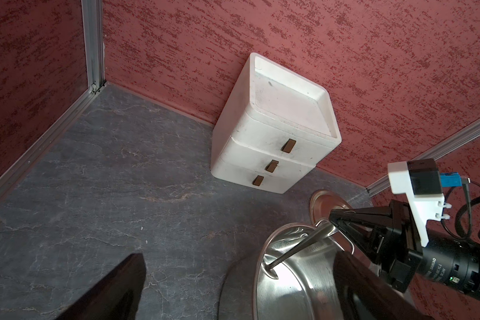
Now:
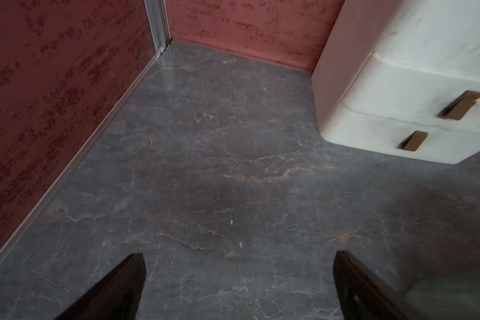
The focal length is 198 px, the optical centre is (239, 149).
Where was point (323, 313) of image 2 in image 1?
[191, 276]
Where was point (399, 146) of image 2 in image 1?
[252, 183]
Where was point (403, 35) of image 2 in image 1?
[241, 133]
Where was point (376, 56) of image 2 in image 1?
[232, 138]
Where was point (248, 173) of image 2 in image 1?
[158, 196]
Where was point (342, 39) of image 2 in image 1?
[225, 118]
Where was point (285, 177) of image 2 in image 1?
[183, 199]
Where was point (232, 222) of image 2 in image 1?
[142, 228]
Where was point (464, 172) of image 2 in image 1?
[285, 198]
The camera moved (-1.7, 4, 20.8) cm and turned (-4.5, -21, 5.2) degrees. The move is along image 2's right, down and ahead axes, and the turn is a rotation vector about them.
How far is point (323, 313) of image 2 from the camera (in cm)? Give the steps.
Same point in image 1: (191, 276)
Lens distortion: small, but non-square pixels can throw off triangulation
Estimated depth ≈ 22.4 cm
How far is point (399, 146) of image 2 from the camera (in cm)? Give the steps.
Same point in image 1: (252, 183)
Lens distortion: small
With the camera's turn undone = (252, 183) rotated by (4.5, 21, -5.2) degrees = (332, 165)
Disparity in x = 332 − 399 = -67 px
Pixels from centre = 332 − 239 = 93 px
Depth = (focal length × move right − pixels from centre × move ahead) / disparity = (198 × (-1.7) − 93 × 20.8) / (-67) = (-336.6 − 1934.4) / (-67) = -2271 / (-67) = 33.9 cm
